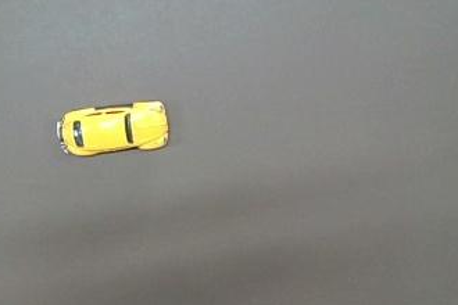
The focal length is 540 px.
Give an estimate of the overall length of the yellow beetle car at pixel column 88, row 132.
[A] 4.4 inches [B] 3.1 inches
[A]
